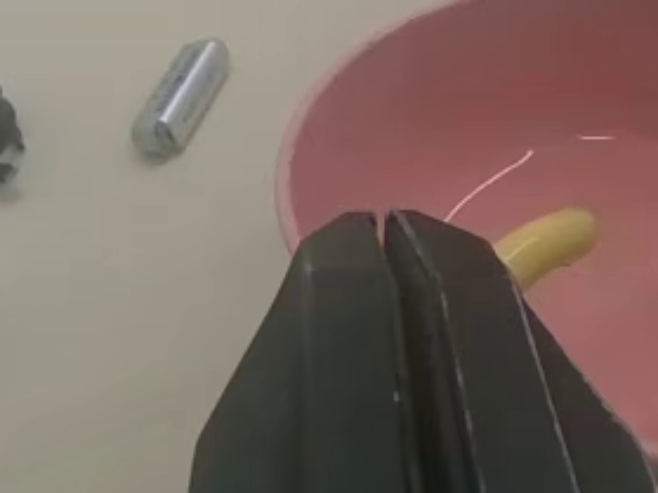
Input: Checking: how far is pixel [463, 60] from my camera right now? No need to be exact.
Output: 9 inches
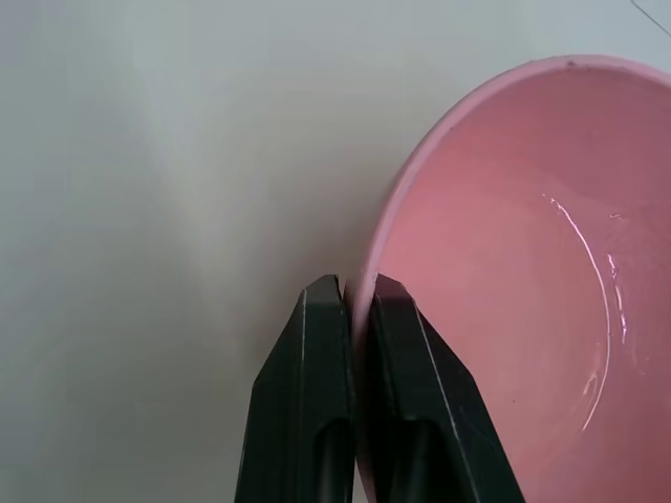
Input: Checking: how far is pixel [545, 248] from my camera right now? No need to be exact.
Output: 5 inches
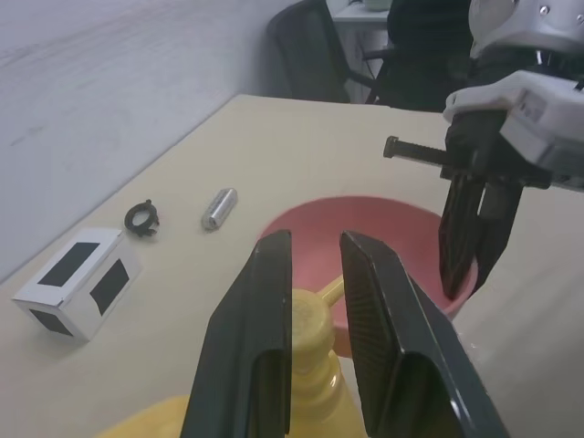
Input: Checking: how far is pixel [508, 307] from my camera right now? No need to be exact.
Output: 13 inches
